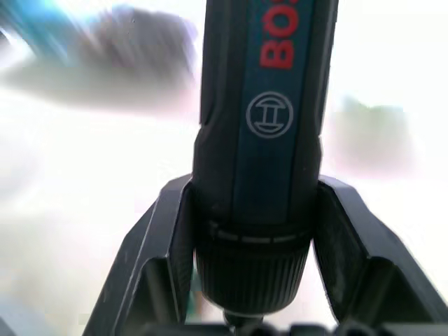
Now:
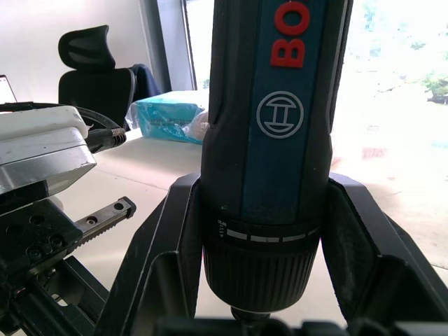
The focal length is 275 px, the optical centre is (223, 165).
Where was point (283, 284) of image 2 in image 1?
on the gripper
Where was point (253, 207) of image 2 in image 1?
moved
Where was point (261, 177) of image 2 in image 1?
moved
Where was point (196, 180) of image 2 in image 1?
on the gripper
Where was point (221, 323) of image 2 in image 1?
on the gripper
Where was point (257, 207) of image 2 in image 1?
moved
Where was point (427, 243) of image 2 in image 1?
hidden
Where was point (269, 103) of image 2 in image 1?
moved
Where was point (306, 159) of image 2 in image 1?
on the gripper
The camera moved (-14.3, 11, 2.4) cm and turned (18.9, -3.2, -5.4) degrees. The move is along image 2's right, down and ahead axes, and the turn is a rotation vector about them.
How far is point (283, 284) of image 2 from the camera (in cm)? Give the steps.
In image 1: it moves with the camera, so can't triangulate
Depth by eye ≈ 8.2 cm
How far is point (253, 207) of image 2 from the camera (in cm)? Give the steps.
In image 1: it moved, so can't triangulate
Depth by eye ≈ 7.2 cm
